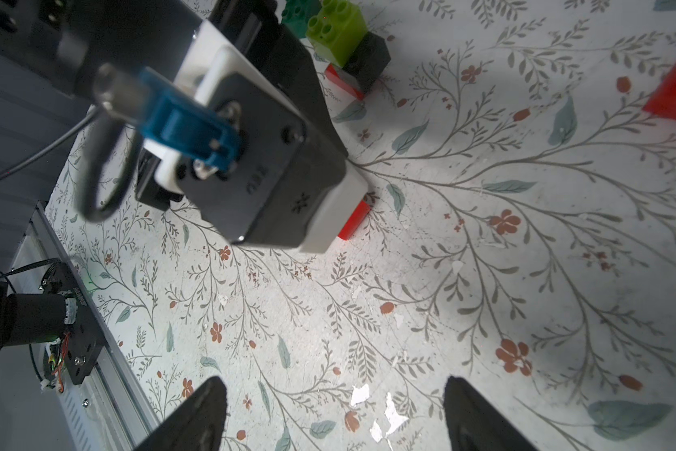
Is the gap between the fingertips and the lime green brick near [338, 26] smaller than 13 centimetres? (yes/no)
No

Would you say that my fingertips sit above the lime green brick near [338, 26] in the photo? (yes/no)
No

